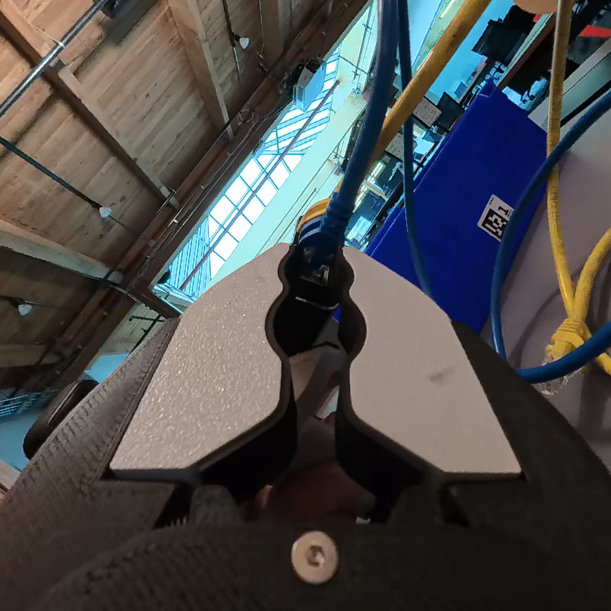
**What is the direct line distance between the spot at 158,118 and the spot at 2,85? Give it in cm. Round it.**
179 cm.

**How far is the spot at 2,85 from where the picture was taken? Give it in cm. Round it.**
271 cm.

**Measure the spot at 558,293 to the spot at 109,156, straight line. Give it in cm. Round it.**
465 cm.

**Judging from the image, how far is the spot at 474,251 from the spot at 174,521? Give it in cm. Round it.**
31 cm.

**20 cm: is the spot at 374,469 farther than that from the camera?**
No.

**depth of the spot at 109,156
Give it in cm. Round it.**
407 cm.

